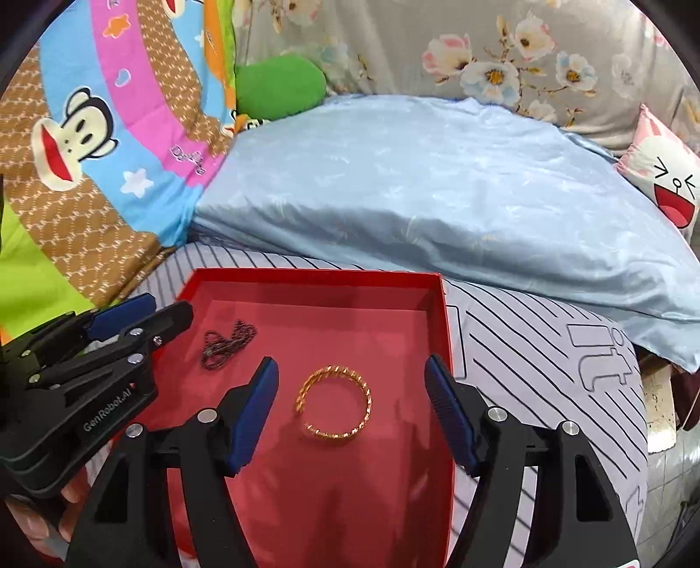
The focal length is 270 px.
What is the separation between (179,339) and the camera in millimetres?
223

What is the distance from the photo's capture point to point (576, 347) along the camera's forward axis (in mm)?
200

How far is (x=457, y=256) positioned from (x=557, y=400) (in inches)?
7.78

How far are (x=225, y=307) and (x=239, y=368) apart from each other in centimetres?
7.7

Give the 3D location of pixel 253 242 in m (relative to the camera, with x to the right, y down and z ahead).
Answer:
(-0.149, -0.077, 0.386)

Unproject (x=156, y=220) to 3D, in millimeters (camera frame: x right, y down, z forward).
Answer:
(-320, -120, 348)

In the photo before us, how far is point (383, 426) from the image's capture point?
0.183 meters

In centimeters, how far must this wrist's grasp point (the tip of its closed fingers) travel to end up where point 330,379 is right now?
9.0

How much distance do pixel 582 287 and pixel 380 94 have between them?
3.116 ft

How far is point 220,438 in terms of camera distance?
6.3cm

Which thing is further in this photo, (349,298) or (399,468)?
(349,298)

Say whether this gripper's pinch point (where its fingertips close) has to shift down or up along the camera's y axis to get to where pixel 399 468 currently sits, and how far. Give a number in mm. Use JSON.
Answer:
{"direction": "down", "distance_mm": 86}

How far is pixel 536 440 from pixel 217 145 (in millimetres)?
690

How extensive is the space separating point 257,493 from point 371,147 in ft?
1.753

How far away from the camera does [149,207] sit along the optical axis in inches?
14.01

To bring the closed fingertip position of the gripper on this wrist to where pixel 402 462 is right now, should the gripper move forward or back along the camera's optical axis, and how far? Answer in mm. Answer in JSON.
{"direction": "forward", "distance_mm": 33}

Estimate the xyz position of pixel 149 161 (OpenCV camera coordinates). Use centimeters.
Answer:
(-37.6, -24.8, 35.4)

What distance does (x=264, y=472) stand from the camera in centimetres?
16.1

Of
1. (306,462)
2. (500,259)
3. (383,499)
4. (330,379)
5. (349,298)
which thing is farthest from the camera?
(500,259)

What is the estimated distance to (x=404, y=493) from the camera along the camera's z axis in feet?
0.479

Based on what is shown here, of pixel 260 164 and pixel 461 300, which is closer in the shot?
pixel 461 300

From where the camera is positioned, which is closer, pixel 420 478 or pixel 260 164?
pixel 420 478

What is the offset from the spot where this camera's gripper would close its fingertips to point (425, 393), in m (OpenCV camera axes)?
(0.056, 0.042, 0.067)

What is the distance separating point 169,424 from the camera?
182 mm

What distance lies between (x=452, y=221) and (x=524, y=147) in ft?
1.536

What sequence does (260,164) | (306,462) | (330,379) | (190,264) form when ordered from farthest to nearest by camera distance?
(260,164) > (190,264) > (330,379) > (306,462)

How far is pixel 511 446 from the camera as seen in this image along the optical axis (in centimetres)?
5.7
